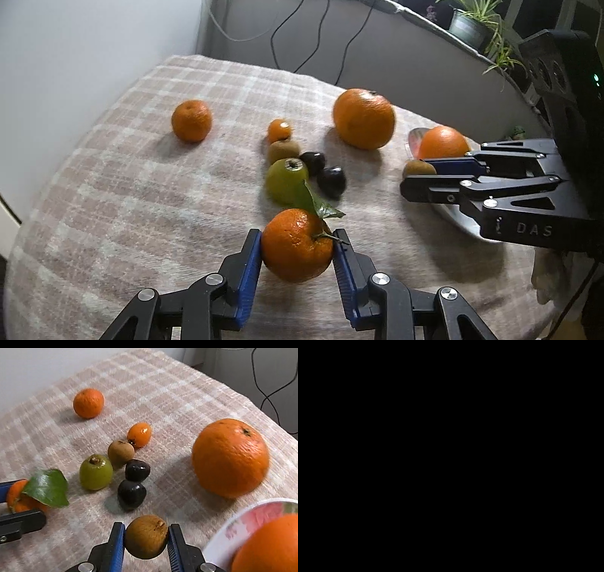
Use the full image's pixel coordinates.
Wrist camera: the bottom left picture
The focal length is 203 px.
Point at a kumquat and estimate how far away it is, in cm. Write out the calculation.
Pixel: (139, 433)
Endpoints: (133, 425), (147, 444)
Span in pixels = sqrt((147 - 133)^2 + (444 - 425)^2) = 24 px
Real span ≈ 2.5 cm
Distance = focal length * real span / span in pixels = 203 * 2.5 / 24 = 21.1 cm
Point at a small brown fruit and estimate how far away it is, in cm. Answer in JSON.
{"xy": [147, 537], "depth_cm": 10.7}
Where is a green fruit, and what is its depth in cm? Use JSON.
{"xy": [96, 471], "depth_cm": 17.7}
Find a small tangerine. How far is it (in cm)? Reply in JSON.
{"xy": [88, 402], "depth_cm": 22.7}
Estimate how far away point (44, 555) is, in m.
0.155
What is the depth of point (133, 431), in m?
0.210
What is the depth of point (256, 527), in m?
0.143
